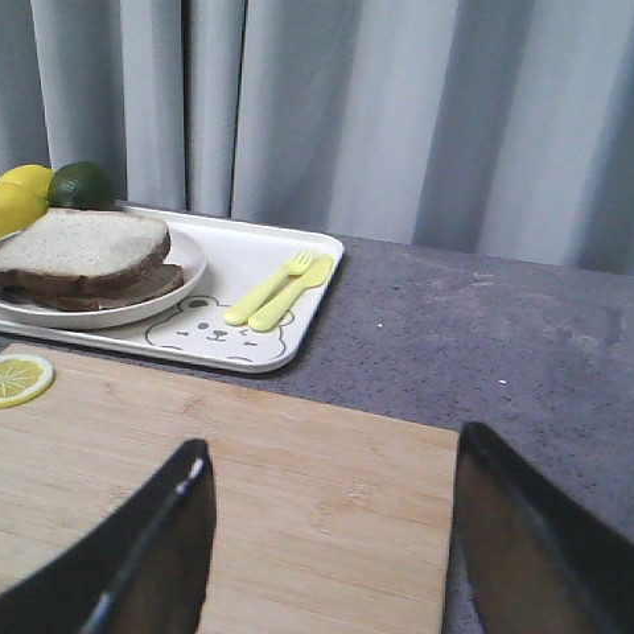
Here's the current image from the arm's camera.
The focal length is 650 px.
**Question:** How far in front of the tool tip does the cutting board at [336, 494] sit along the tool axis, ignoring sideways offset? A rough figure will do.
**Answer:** About 8 inches along the axis.

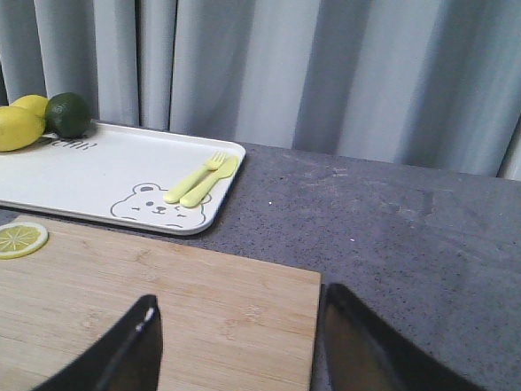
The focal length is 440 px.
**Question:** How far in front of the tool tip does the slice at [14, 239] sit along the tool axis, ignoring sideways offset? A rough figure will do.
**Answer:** About 11 inches along the axis.

